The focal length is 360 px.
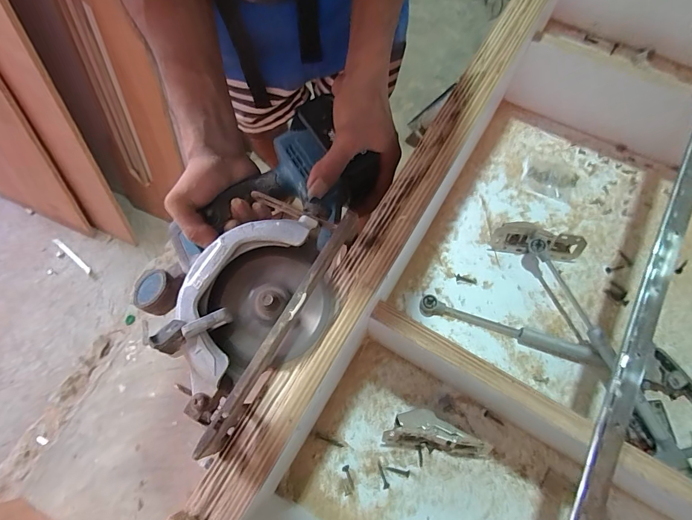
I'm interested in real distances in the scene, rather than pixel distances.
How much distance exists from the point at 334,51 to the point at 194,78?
23.3cm

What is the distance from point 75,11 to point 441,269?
1.19 metres

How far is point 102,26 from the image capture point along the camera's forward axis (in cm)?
98.2

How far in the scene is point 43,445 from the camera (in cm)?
97.2

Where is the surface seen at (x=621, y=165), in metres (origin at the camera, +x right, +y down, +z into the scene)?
(0.391, -0.134, 0.517)

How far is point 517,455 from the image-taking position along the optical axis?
394 mm

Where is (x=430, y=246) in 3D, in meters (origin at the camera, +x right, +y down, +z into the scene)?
(0.113, -0.018, 0.487)

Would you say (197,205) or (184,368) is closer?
(197,205)

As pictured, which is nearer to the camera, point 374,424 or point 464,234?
point 374,424

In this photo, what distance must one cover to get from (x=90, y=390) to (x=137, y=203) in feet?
2.70

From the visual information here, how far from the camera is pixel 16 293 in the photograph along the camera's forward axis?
145.6cm

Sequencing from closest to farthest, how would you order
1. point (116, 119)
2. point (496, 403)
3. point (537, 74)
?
1. point (496, 403)
2. point (537, 74)
3. point (116, 119)

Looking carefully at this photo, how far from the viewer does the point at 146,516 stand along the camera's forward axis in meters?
0.90

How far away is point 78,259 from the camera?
1495 millimetres

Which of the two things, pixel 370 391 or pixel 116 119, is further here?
pixel 116 119

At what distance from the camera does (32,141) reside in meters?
1.18

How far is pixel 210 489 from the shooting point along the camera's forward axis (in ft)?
0.82

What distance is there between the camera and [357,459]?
0.40m

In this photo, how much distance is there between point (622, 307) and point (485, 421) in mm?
227

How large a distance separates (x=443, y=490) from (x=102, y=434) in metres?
1.01

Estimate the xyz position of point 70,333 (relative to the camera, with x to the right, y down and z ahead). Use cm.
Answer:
(-105.1, 28.1, 137.8)

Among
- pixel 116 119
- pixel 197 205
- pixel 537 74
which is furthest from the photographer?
pixel 116 119

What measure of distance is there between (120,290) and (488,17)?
1862 mm
